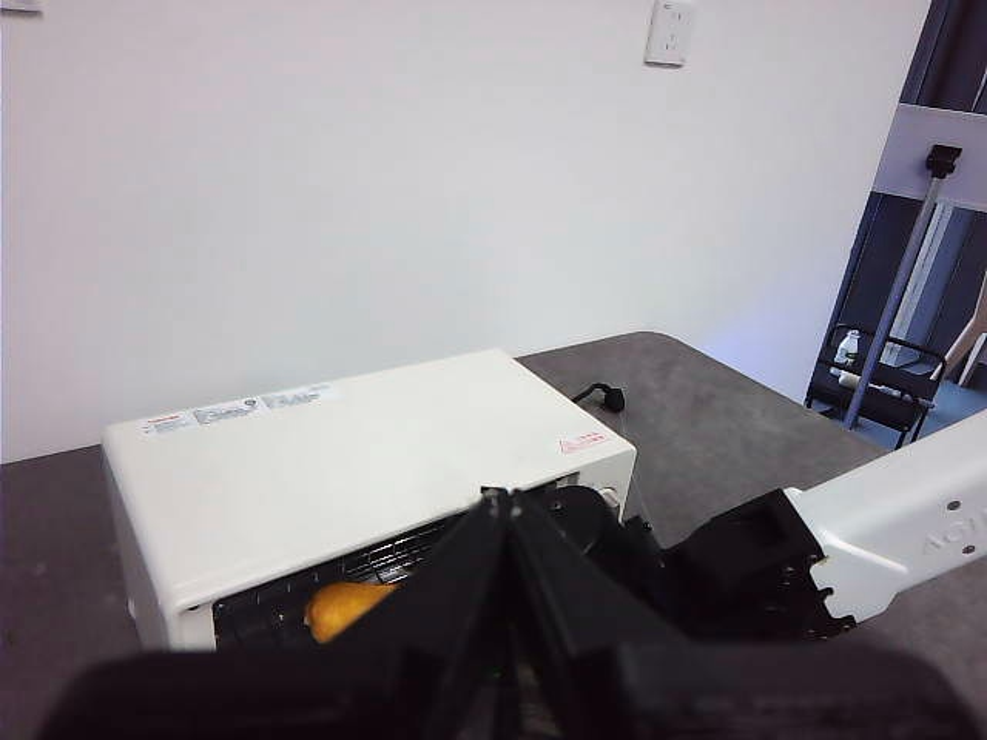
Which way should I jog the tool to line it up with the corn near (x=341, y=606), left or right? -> left
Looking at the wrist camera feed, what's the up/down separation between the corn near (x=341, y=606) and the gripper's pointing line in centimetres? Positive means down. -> 23.6
